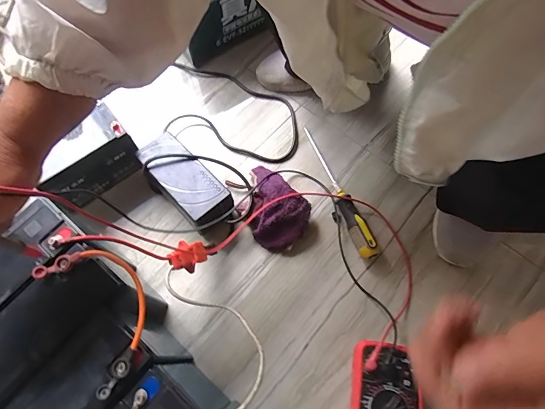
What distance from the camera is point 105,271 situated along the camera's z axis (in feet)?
1.249

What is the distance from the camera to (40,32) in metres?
0.274

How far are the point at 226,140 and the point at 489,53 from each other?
49.8cm

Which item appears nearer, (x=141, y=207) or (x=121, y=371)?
(x=121, y=371)

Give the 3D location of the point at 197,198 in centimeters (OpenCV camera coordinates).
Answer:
(-11.0, -0.9, 52.2)

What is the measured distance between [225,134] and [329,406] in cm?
46.1

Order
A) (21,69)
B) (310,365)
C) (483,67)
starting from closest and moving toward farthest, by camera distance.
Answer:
(483,67) < (21,69) < (310,365)

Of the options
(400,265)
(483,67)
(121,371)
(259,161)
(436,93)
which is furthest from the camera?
(259,161)

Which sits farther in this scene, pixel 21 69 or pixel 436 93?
pixel 21 69

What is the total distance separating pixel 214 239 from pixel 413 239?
0.312 metres

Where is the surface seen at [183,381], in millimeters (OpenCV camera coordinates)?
(-120, 239, 481)

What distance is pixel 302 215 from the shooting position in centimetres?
53.4

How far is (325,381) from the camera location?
48.2 centimetres

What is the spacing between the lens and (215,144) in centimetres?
63.1

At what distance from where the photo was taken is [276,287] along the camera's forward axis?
53.3cm

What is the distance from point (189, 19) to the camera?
13.04 inches

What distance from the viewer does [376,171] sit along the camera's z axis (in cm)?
60.6

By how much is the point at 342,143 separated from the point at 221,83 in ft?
0.854

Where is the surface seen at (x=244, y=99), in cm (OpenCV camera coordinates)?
(-5.4, -20.4, 68.6)

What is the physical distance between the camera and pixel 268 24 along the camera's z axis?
0.724m

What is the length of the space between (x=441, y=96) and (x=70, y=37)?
27.2cm

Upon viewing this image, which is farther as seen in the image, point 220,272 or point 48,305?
point 220,272

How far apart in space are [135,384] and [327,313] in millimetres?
277
